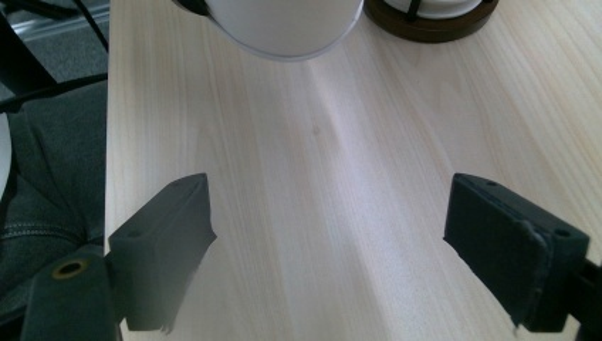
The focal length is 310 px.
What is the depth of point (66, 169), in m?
0.317
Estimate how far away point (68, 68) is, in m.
1.087
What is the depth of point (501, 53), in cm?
23.4
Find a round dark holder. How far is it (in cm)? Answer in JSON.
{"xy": [416, 29], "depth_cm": 23.2}
